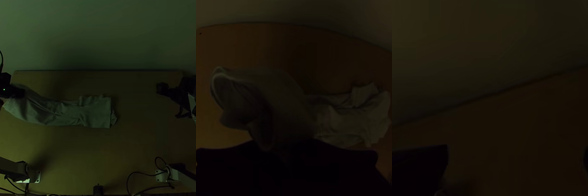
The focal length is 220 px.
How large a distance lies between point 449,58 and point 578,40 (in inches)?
11.80

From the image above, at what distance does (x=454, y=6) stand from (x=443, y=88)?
0.237m

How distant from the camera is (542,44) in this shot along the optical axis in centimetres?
46.5

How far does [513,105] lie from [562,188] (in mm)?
224

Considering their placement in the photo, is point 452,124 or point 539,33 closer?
point 539,33

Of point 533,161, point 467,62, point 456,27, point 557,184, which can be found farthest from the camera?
point 467,62

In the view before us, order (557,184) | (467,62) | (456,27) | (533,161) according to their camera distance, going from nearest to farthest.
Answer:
(557,184) → (533,161) → (456,27) → (467,62)

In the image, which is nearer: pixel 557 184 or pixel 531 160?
pixel 557 184

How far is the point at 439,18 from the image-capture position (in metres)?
0.419

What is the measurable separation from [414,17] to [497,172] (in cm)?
35.5

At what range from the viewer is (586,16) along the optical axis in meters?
0.403

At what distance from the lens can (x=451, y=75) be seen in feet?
1.764

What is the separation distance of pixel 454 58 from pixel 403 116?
301 millimetres

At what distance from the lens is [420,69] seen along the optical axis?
521 mm

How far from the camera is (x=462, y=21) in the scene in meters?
0.425

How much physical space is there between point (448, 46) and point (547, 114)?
0.261m

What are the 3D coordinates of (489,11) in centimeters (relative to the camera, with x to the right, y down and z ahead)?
(-0.4, -17.1, 40.9)

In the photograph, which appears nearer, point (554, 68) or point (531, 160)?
point (531, 160)

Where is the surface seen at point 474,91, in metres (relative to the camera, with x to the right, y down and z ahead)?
(-0.041, -0.016, 0.579)

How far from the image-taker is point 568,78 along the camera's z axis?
465 mm

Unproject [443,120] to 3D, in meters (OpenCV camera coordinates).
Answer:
(-0.124, 0.059, 0.570)

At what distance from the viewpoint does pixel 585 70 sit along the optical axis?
1.499ft

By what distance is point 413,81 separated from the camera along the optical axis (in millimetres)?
552
